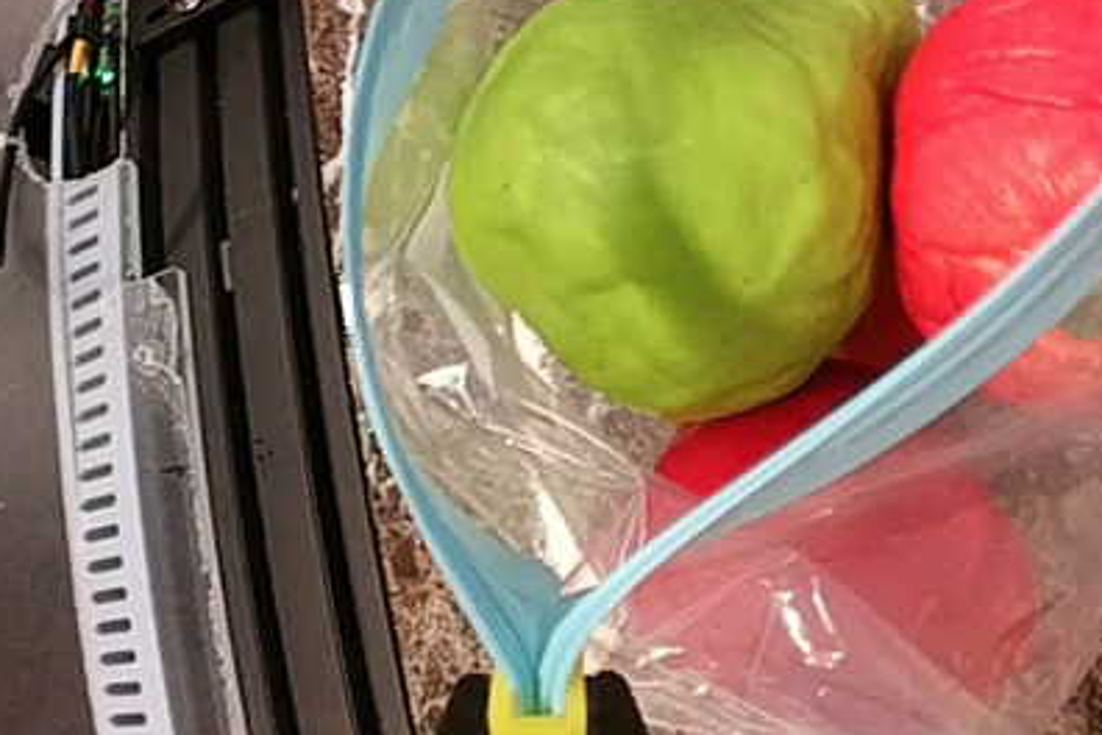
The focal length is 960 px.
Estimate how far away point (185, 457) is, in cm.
29.1
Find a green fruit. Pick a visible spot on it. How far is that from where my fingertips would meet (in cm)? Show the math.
Where the fingertips would meet: pixel (542, 714), depth ≈ 9.4 cm
Green fruit: pixel (666, 174), depth ≈ 11.7 cm
Ahead = object depth - fingertip depth = 11.7 - 9.4 = 2.3 cm
Right of the fingertips ≈ 1.5 cm
Down from the fingertips ≈ -5.9 cm
Total distance = √(ahead² + right² + down²) = √(2.3² + 1.5² + (-5.9)²) = 6.5 cm
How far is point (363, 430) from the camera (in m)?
0.28
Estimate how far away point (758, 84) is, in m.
0.12
